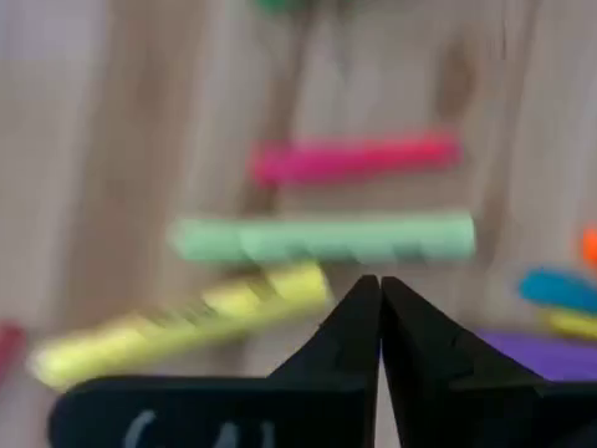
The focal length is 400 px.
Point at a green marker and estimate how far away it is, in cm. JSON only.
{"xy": [428, 237], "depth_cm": 15.6}
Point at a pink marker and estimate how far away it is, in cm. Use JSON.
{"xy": [310, 162], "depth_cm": 16.1}
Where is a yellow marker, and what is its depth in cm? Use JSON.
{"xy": [258, 300], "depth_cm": 15.4}
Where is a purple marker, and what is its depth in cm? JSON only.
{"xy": [564, 360], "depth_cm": 16.3}
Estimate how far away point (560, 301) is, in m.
0.171
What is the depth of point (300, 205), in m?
0.169
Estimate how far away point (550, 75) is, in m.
0.171
